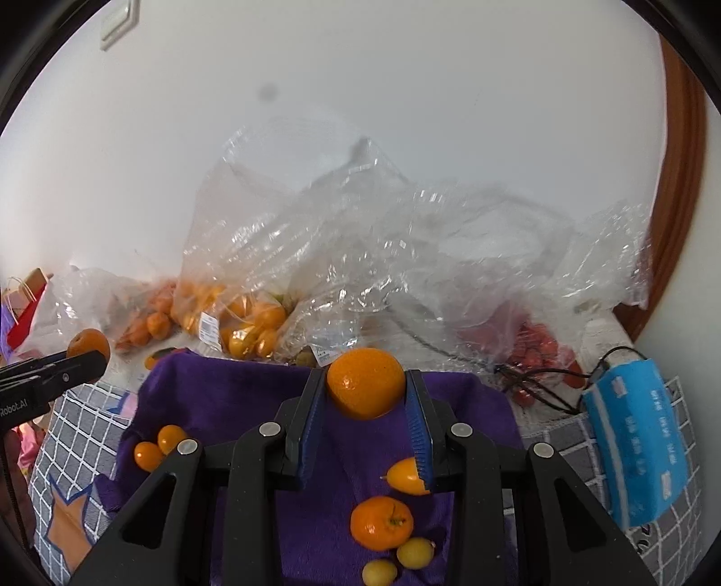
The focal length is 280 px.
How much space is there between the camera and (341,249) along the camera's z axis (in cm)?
23.8

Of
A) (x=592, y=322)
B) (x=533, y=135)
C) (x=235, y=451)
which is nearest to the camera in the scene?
(x=235, y=451)

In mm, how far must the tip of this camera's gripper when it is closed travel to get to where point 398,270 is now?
103

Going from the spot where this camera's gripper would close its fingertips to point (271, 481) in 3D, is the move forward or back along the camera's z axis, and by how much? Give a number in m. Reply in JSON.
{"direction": "back", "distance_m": 0.068}

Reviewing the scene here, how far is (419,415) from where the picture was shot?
0.088 metres

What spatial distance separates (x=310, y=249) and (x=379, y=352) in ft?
0.572

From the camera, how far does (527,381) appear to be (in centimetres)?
23.2

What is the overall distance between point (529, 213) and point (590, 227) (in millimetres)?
82

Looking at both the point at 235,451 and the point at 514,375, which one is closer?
the point at 235,451

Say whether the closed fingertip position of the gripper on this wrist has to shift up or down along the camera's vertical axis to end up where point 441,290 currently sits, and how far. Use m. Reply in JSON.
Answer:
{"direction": "up", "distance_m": 0.048}

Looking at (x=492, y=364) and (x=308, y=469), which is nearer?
(x=308, y=469)

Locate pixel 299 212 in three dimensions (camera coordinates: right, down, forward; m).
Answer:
(-0.067, -0.095, 0.265)

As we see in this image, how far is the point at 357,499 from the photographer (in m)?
0.181

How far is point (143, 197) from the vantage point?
0.296m

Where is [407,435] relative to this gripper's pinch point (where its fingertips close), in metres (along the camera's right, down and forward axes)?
(0.035, 0.073, 0.088)

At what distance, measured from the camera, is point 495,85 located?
196 mm

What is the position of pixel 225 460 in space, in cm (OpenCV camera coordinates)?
(-4.2, 4.6, 6.6)

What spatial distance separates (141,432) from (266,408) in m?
0.143

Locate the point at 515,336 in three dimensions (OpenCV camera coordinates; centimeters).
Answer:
(15.1, 3.0, 25.1)

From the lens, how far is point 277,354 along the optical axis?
10.45 inches

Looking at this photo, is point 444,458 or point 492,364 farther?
point 492,364

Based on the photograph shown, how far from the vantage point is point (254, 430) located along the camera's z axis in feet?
0.246

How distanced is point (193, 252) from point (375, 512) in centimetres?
31.3

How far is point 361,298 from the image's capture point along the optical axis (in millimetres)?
230

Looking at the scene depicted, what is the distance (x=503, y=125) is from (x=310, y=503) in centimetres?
40.6

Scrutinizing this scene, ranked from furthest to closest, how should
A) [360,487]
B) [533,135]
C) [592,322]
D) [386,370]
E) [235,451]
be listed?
1. [592,322]
2. [533,135]
3. [360,487]
4. [386,370]
5. [235,451]

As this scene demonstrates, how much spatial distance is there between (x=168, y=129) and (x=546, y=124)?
45.9 centimetres
